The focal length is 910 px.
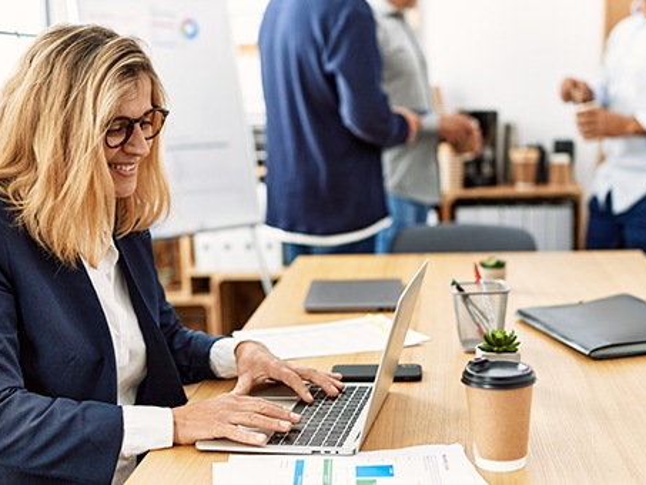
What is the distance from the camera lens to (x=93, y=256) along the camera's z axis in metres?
1.41

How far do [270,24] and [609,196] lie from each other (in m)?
1.37

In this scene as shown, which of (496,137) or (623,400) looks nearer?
(623,400)

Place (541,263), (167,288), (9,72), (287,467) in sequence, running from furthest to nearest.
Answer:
(167,288), (541,263), (9,72), (287,467)

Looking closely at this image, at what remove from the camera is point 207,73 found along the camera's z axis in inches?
126

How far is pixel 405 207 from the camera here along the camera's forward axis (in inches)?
130

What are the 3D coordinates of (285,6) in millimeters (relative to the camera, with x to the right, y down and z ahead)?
(-113, -717, 2757)

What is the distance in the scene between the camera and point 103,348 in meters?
1.41

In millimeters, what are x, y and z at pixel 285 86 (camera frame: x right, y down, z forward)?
(-114, -481, 2794)

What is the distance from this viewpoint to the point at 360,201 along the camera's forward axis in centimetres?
287

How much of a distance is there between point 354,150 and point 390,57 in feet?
1.52

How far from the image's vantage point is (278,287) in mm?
2337

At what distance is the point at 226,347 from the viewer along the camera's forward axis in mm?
1622

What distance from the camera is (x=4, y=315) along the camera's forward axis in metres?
1.27

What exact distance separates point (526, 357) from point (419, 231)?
1.28 m

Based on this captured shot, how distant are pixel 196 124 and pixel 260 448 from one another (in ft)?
6.88

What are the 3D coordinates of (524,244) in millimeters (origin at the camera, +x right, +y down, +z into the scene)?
(628, 7, 2839)

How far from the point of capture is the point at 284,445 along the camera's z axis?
4.01ft

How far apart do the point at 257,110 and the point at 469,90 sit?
107 cm

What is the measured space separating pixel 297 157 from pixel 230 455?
5.61ft

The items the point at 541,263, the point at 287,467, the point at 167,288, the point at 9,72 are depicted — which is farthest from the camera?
the point at 167,288

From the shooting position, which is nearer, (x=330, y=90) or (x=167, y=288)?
(x=330, y=90)

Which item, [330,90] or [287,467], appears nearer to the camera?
[287,467]
